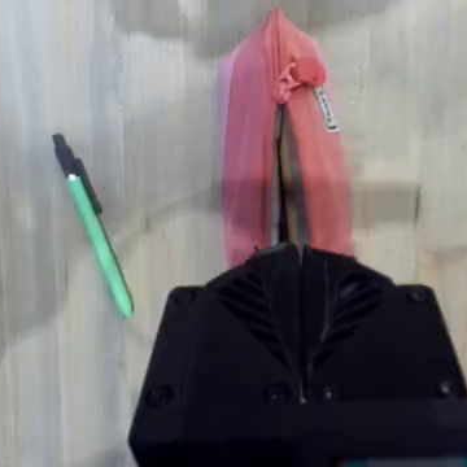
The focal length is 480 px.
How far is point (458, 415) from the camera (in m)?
0.10
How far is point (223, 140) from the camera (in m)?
0.36
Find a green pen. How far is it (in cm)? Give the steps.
Pixel: (88, 206)
Edges: (60, 135), (132, 315)
Size in the image = √((132 − 60)² + (315 − 135)²) = 194 px
True size ≈ 14.5 cm
Distance from the camera = focal length × true size / size in the image = 480 × 14.5 / 194 = 35.9 cm
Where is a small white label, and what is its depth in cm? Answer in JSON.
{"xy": [331, 121], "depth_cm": 32.1}
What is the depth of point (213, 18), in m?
0.35
